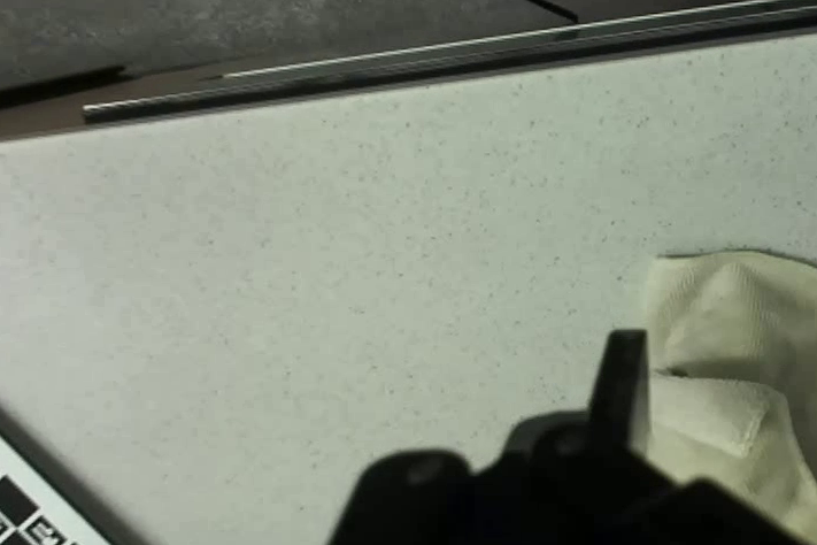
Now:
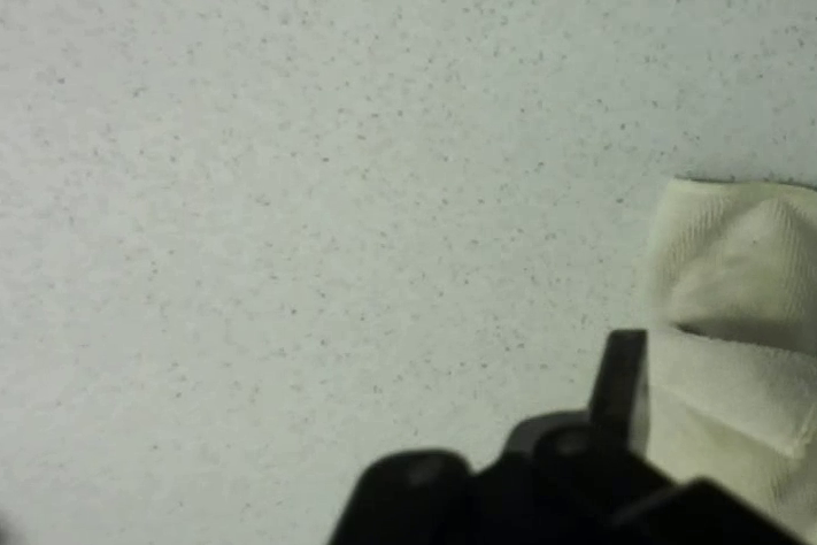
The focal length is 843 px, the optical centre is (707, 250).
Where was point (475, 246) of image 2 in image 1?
[518, 325]
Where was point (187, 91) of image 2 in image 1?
[298, 238]
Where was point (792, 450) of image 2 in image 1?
[743, 451]
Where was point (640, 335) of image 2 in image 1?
on the gripper
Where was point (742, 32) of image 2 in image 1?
[688, 144]
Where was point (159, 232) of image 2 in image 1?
[288, 343]
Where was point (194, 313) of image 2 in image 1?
[319, 400]
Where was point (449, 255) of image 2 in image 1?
[500, 334]
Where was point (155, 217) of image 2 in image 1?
[284, 332]
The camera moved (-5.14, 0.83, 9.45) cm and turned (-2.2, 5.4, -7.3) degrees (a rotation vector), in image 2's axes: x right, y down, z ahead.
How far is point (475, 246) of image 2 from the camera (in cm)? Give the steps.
In image 1: (518, 325)
Lens distortion: small
Without the rotation = (518, 325) rotated by (2.2, -5.4, 7.3) degrees = (427, 264)
Parallax in x = 427 − 475 = -48 px
Pixels from centre = 427 − 707 = -280 px
Depth = (focal length × move right − pixels from centre × move ahead) / parallax = (843 × (-5.14) − (-280) × 9.45) / (-48) = (-4333.02 − (-2646)) / (-48) = -1687.02 / (-48) = 35.1 cm
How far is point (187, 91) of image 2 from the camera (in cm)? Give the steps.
In image 1: (298, 238)
Lens distortion: small
Without the rotation = (298, 238) rotated by (2.2, -5.4, 7.3) degrees = (201, 144)
Parallax in y = 144 − 91 = 53 px
Pixels from centre = 144 − 250 = -106 px
Depth = (focal length × move down − pixels from centre × move ahead) / parallax = (843 × 0.83 − (-106) × 9.45) / 53 = (699.69 − (-1001.7)) / 53 = 1701.39 / 53 = 32.1 cm
